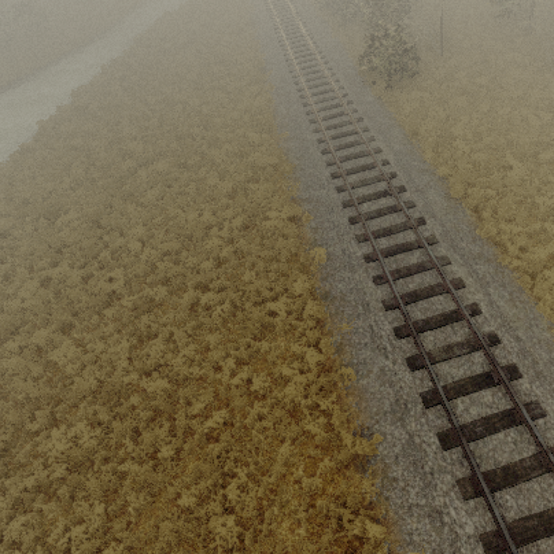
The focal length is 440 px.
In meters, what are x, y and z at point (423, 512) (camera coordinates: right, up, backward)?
(3.07, -4.76, -9.50)

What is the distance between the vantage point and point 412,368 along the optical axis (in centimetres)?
1130

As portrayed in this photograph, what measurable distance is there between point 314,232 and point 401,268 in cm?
373

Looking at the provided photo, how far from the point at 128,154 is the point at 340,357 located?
57.8ft

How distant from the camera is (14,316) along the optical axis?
1700 cm

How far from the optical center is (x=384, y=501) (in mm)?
9971

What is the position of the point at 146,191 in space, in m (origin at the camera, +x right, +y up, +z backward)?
(-6.03, 4.17, -21.34)

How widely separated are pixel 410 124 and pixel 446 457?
14170 mm

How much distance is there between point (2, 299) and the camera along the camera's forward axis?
18.3 m

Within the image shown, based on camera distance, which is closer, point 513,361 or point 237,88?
point 513,361

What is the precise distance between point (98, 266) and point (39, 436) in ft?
21.3

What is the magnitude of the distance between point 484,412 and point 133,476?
876 centimetres

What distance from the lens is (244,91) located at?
2643 cm

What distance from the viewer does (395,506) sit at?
9740 mm

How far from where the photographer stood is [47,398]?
14456 millimetres

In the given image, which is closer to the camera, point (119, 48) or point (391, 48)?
point (391, 48)

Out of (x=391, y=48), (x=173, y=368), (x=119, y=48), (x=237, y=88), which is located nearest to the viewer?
(x=173, y=368)

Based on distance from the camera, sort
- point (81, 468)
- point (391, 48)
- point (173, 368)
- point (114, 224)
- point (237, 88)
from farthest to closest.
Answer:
point (237, 88)
point (391, 48)
point (114, 224)
point (173, 368)
point (81, 468)

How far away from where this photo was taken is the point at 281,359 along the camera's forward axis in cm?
1342

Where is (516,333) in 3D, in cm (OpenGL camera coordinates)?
(640, -150, -1127)

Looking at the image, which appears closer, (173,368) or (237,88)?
(173,368)

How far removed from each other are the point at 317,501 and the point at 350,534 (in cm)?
124
